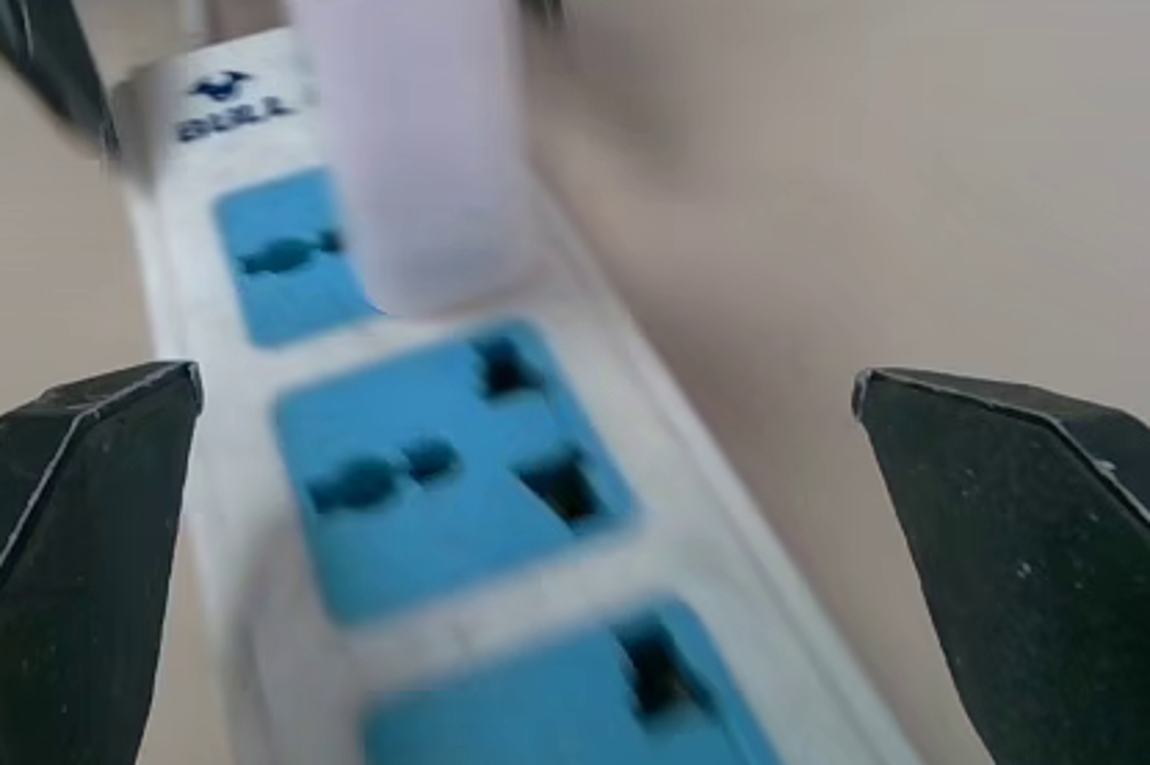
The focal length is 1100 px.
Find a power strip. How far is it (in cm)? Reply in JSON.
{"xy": [413, 542], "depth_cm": 12.2}
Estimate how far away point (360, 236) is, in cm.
14.0
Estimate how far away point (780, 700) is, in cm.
10.9
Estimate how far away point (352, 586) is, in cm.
11.7
